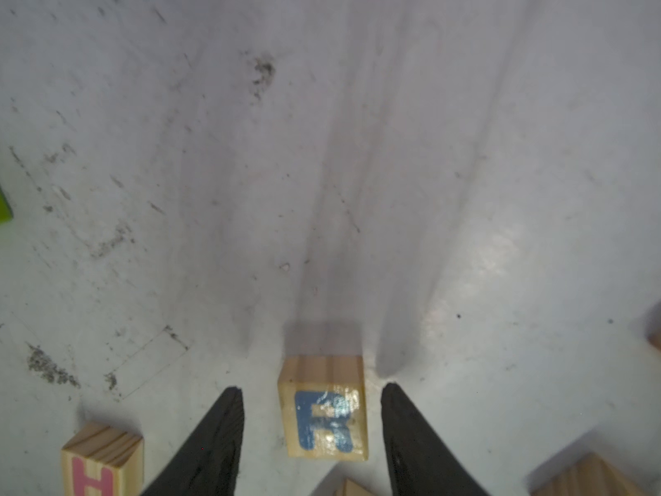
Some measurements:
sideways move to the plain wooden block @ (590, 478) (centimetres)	right by 9.5
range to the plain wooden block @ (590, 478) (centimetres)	9.4
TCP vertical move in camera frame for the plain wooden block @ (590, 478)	down
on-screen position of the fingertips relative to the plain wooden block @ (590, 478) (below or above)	above
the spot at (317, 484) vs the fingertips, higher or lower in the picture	lower
